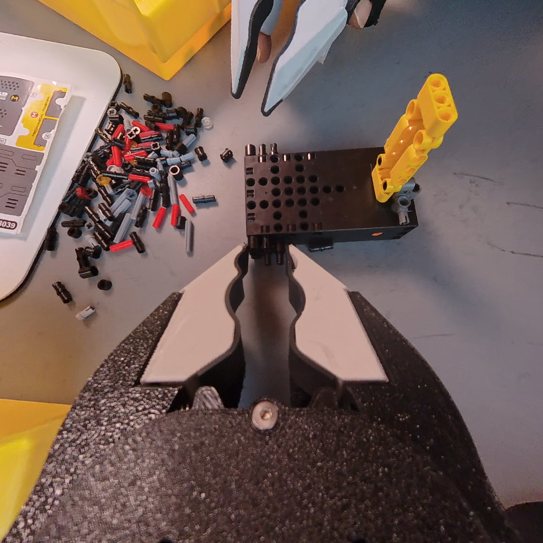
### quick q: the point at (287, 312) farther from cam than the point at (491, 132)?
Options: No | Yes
No

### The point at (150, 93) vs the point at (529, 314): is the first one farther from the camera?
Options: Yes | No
Yes

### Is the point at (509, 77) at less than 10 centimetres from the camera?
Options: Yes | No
No

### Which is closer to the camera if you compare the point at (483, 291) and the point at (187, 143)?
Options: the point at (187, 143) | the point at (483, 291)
the point at (483, 291)

